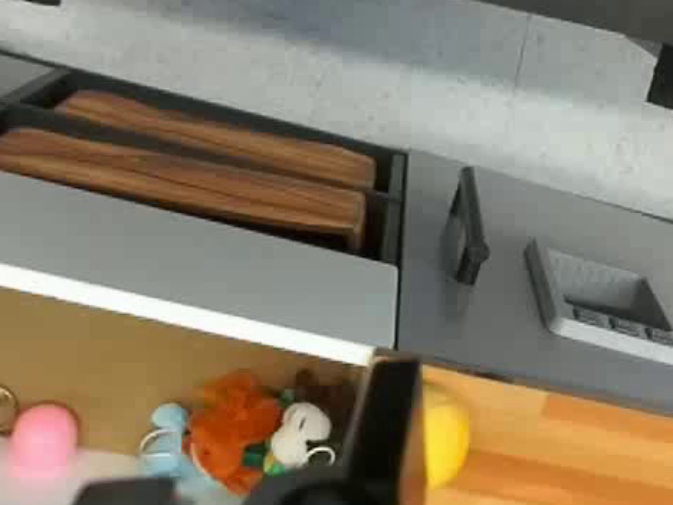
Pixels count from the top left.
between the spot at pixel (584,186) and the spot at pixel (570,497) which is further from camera the spot at pixel (584,186)
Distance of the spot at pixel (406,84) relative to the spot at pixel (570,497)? approx. 58.1 cm
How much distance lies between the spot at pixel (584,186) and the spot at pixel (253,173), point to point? approx. 38.2 cm
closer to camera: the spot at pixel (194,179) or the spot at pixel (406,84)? the spot at pixel (194,179)
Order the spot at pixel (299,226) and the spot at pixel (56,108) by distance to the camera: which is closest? the spot at pixel (299,226)
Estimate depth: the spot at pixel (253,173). approx. 93.0 cm
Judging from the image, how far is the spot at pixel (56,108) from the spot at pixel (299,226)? approx. 28.4 cm
